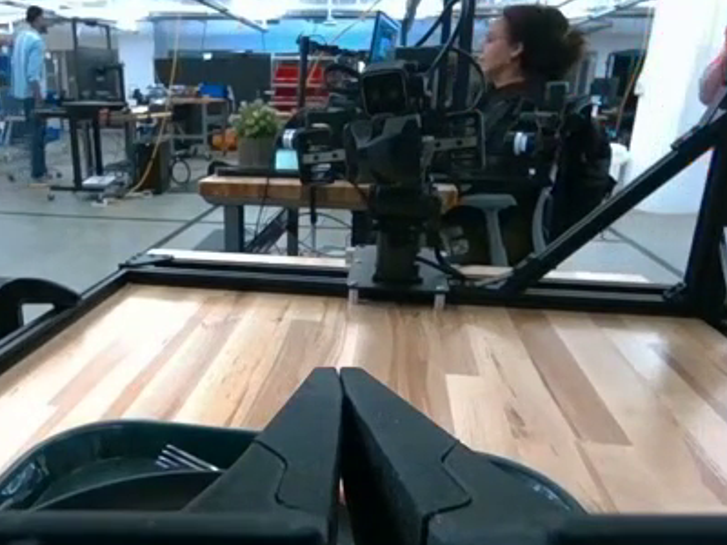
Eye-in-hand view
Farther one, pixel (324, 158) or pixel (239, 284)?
pixel (239, 284)
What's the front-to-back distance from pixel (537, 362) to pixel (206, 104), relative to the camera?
roughly 4667 mm
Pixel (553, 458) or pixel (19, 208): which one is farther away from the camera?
pixel (19, 208)
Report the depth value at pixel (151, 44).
roughly 5189 mm
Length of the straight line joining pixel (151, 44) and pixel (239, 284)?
roughly 5188 mm
